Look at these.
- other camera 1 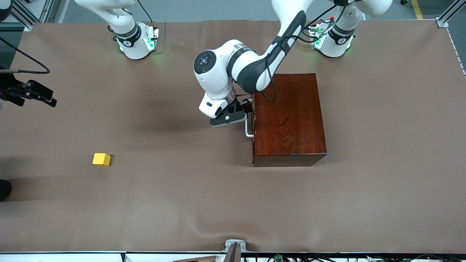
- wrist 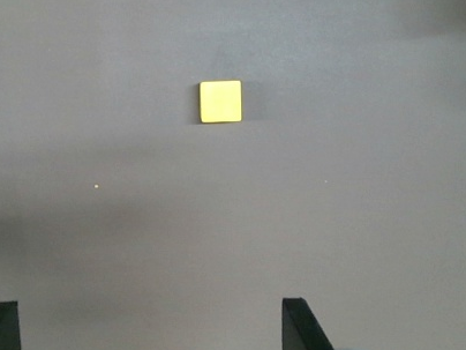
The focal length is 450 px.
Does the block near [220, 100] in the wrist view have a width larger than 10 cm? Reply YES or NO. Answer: NO
